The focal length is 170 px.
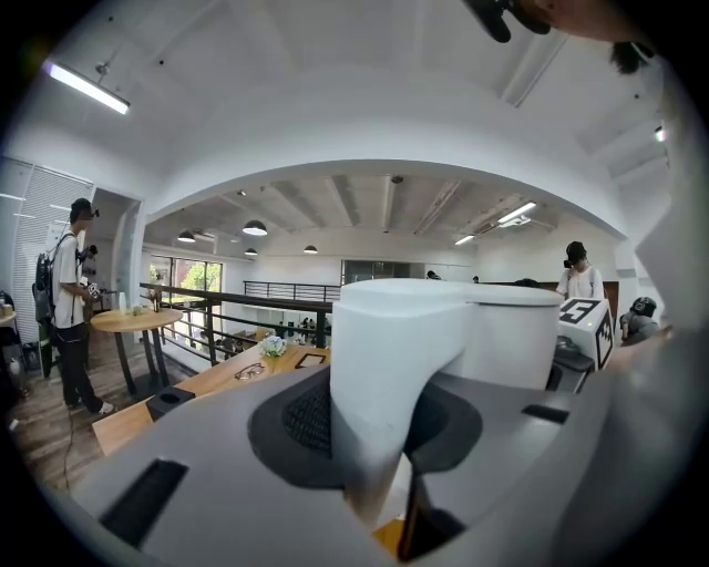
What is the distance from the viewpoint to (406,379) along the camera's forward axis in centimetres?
6.7

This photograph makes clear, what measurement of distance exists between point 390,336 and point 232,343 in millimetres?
4953

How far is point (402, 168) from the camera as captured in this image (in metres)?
1.24

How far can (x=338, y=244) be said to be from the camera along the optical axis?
20.082 feet

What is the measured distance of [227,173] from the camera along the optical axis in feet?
4.37

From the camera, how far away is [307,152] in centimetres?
122.5

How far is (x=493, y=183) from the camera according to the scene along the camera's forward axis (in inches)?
45.57

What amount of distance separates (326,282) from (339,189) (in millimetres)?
3442

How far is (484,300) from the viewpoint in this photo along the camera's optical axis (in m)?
0.08

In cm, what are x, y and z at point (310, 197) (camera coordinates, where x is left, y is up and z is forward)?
(125.0, 235.2, 421.8)

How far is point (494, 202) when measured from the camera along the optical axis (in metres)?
3.23

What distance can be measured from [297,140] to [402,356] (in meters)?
1.90

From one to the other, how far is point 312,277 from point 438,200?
491.7 cm

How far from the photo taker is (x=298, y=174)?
137.2cm

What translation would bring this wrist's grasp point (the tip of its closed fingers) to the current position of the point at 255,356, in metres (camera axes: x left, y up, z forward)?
(0.531, -0.325, 0.641)

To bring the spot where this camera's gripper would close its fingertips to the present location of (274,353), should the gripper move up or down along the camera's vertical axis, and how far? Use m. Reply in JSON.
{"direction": "down", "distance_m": 0.310}

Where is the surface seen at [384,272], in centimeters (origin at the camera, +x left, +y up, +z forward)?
(-106.0, 37.7, 612.5)

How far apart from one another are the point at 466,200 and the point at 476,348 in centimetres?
484.2

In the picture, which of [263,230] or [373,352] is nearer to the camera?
[373,352]

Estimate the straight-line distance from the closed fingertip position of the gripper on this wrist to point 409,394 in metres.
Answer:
0.04

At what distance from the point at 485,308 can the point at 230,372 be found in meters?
0.86

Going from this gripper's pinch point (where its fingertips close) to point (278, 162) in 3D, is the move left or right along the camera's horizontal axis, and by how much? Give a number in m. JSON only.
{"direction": "left", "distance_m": 0.719}

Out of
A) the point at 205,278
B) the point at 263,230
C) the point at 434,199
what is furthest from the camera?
the point at 205,278

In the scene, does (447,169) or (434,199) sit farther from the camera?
(434,199)

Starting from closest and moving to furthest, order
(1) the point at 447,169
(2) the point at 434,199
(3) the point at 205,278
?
(1) the point at 447,169 < (2) the point at 434,199 < (3) the point at 205,278

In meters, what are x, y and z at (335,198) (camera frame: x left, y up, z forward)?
(0.572, 2.282, 4.216)
